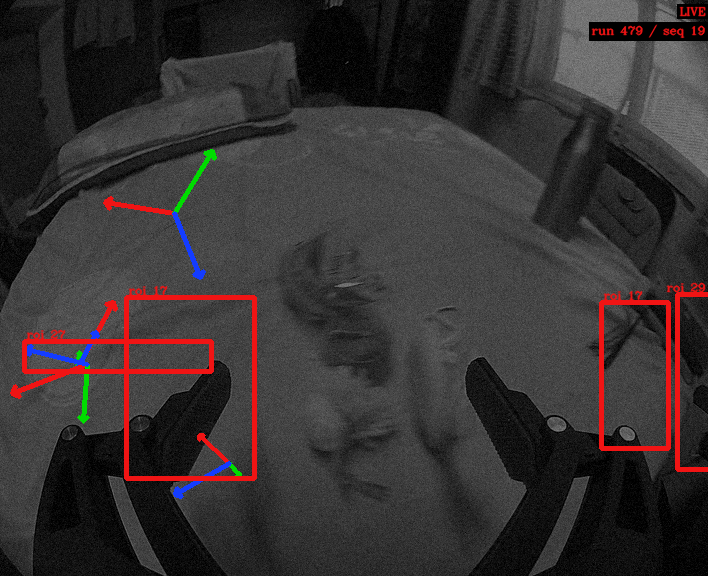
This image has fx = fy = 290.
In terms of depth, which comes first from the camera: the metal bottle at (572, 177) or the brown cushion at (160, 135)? the metal bottle
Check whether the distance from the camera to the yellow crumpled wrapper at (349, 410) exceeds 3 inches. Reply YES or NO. YES
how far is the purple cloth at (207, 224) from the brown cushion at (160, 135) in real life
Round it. 12 inches
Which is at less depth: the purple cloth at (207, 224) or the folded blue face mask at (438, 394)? the folded blue face mask
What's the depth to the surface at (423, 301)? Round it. 10 inches
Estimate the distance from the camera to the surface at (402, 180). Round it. 16 inches
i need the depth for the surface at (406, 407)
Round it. 7 inches
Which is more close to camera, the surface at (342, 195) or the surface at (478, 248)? the surface at (478, 248)
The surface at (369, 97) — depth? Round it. 83 inches
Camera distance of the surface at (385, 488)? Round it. 6 inches
